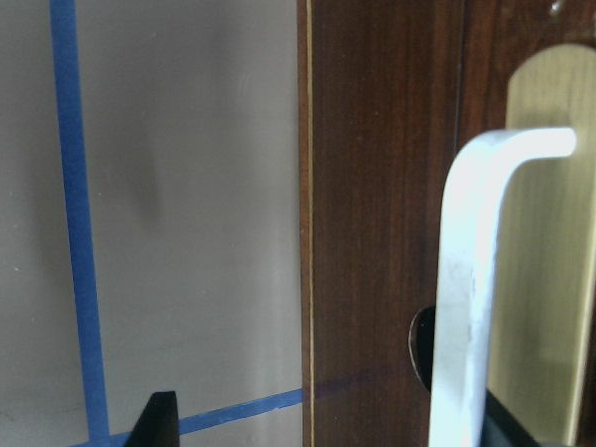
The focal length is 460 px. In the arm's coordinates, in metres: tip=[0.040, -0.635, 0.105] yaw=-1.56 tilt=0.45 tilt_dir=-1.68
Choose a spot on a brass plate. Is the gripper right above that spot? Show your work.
Brass plate: pixel (546, 241)
Where the gripper would land: (217, 309)
Gap right in the picture ≈ 0.046 m
Gap up in the picture ≈ 0.059 m
Picture right, in the arm's axes = (cos(yaw), sin(yaw)) = (cos(-1.56), sin(-1.56)) = (0.011, -1.000)
Picture up, in the arm's axes = (-sin(yaw), cos(yaw)) = (1.000, 0.011)
Move = gap right × picture right + gap up × picture up = 0.046 × (0.011, -1.000) + 0.059 × (1.000, 0.011) = (0.060, -0.045) m
Target = tip + move = (0.040, -0.635) + (0.060, -0.045) = (0.100, -0.680) m
Distance to move = √(0.060² + (-0.045)²) = 0.075 m
Lined up (within 0.02 m)? 0.075 ≥ 0.02, so no
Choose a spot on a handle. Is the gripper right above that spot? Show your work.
Handle: pixel (461, 291)
Where the gripper would land: (217, 309)
Gap right in the picture ≈ 0.017 m
Gap up in the picture ≈ 0.048 m
Picture right, in the arm's axes = (cos(yaw), sin(yaw)) = (cos(-1.56), sin(-1.56)) = (0.011, -1.000)
Picture up, in the arm's axes = (-sin(yaw), cos(yaw)) = (1.000, 0.011)
Move = gap right × picture right + gap up × picture up = 0.017 × (0.011, -1.000) + 0.048 × (1.000, 0.011) = (0.048, -0.016) m
Target = tip + move = (0.040, -0.635) + (0.048, -0.016) = (0.088, -0.651) m
Distance to move = √(0.048² + (-0.016)²) = 0.051 m
Lined up (within 0.02 m)? 0.051 ≥ 0.02, so no
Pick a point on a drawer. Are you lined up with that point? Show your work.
Drawer: pixel (481, 82)
Where the gripper would land: (217, 309)
Gap right in the picture ≈ 0.054 m
Gap up in the picture ≈ 0.105 m
Picture right, in the arm's axes = (cos(yaw), sin(yaw)) = (cos(-1.56), sin(-1.56)) = (0.011, -1.000)
Picture up, in the arm's axes = (-sin(yaw), cos(yaw)) = (1.000, 0.011)
Move = gap right × picture right + gap up × picture up = 0.054 × (0.011, -1.000) + 0.105 × (1.000, 0.011) = (0.106, -0.053) m
Target = tip + move = (0.040, -0.635) + (0.106, -0.053) = (0.146, -0.688) m
Distance to move = √(0.106² + (-0.053)²) = 0.119 m
Lined up (within 0.02 m)? 0.119 ≥ 0.02, so no
